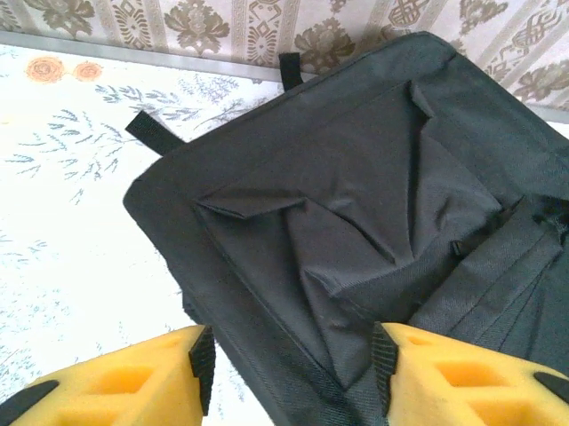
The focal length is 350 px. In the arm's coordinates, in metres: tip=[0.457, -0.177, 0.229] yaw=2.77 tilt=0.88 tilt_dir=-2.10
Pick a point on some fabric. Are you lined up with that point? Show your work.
Fabric: pixel (516, 40)
Going straight down, the gripper lands at: (246, 356)
Error right in the picture ≈ 0.274 m
Error up in the picture ≈ 0.315 m
Picture right, in the arm's axes = (cos(yaw), sin(yaw)) = (cos(2.77), sin(2.77)) = (-0.932, 0.363)
Picture up, in the arm's axes = (-sin(yaw), cos(yaw)) = (-0.363, -0.932)
Move = error right × picture right + error up × picture up = 0.274 × (-0.932, 0.363) + 0.315 × (-0.363, -0.932) = (-0.370, -0.194) m
Goal = tip + move = (0.457, -0.177) + (-0.370, -0.194) = (0.087, -0.371) m
Length of the move = √((-0.370)² + (-0.194)²) = 0.418 m
Lined up (within 0.02 m)? 0.418 ≥ 0.02, so no
